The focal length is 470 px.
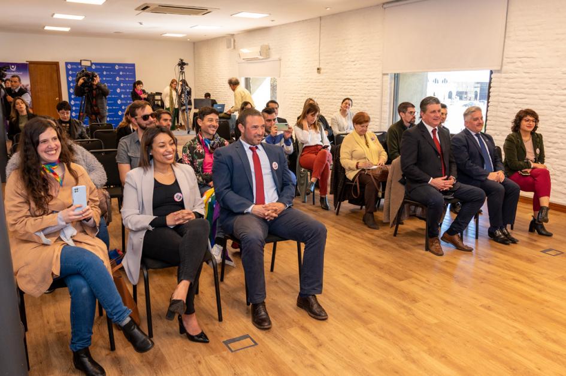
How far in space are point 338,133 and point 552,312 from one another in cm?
400

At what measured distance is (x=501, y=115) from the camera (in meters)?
6.64

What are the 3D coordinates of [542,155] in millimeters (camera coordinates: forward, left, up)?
(5121, -2829, 356)

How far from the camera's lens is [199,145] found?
401 centimetres

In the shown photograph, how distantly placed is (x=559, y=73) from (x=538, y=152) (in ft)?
4.66

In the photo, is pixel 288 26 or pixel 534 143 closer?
pixel 534 143

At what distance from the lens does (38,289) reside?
2.41m

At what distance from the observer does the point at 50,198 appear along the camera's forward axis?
2.62 m

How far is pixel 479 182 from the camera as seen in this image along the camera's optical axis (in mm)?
4699

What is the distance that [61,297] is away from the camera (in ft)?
11.2

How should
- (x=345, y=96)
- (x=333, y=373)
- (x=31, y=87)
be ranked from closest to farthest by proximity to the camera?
(x=333, y=373) → (x=345, y=96) → (x=31, y=87)

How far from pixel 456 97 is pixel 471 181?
11.3ft

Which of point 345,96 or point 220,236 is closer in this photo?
point 220,236

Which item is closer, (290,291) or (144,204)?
(144,204)

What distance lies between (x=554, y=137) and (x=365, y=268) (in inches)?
145

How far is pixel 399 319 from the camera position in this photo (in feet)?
10.2

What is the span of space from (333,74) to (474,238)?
5773 mm

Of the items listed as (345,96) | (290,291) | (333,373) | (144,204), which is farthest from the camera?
(345,96)

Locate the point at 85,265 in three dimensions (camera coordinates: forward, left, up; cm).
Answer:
(244, 102, -40)

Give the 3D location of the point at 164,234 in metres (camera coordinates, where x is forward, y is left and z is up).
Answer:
(2.86, 0.72, -0.28)

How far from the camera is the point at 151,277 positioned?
3.78 m

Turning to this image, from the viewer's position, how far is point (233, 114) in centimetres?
1084

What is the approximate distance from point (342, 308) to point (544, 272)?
189 centimetres
